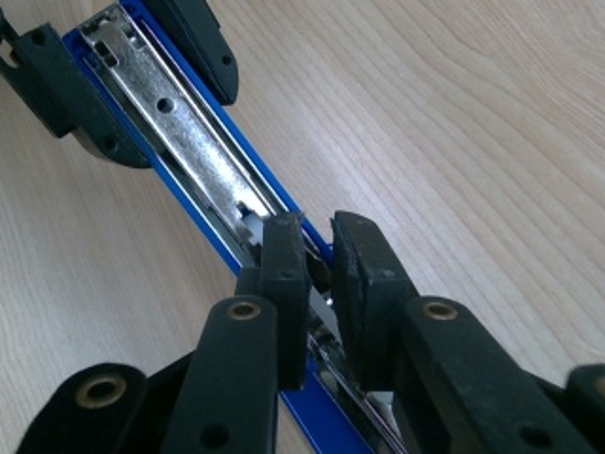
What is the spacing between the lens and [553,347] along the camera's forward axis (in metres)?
0.138

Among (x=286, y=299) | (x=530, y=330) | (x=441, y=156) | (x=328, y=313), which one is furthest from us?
(x=441, y=156)

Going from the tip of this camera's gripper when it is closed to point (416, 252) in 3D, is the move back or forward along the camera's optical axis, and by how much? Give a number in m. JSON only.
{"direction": "forward", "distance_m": 0.039}

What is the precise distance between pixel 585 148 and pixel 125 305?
185mm

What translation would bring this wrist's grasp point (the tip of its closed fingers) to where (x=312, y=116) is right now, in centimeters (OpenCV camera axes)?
(0.0, -5.3, 6.1)

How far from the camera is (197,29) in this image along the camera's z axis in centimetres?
11.5

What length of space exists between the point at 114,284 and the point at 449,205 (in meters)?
0.131

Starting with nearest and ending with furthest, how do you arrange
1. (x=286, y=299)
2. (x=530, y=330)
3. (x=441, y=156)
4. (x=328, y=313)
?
(x=286, y=299)
(x=328, y=313)
(x=530, y=330)
(x=441, y=156)

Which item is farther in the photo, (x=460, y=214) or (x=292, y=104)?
(x=292, y=104)

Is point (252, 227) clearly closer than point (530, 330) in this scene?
Yes

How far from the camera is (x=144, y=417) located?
0.052 metres

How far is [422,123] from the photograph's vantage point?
0.169 m

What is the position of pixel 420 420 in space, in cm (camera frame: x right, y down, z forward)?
(1.8, 3.0, 6.5)

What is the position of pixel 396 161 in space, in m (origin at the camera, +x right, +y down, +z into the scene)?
(0.037, -0.026, 0.164)

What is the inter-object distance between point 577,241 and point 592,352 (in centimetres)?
3.8

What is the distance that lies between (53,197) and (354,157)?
0.127m

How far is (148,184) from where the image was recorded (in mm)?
168

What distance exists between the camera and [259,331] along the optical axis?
0.061 m

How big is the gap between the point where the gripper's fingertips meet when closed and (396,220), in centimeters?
5.4

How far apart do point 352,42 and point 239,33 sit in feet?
0.175

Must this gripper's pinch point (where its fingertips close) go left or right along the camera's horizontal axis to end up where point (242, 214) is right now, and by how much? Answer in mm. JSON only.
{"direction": "left", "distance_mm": 19}

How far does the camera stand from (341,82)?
0.585 feet

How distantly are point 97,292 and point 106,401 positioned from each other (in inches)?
4.56

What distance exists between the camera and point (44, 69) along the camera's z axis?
91 mm

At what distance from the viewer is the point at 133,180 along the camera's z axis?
16.9cm

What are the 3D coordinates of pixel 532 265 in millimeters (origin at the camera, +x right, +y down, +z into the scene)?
(80, 14, 147)
